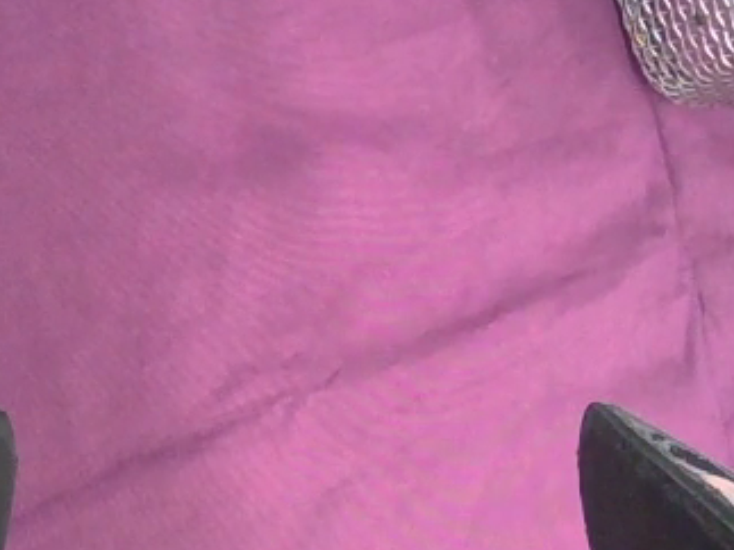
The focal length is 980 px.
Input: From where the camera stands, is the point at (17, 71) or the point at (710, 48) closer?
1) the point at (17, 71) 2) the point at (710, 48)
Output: 1)
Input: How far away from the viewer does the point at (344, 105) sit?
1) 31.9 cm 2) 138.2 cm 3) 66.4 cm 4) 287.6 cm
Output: 1)
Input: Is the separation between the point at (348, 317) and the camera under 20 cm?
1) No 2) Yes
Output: 1)
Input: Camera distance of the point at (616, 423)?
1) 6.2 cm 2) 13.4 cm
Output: 2)
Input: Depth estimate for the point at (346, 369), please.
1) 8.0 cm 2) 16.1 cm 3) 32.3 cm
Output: 3)
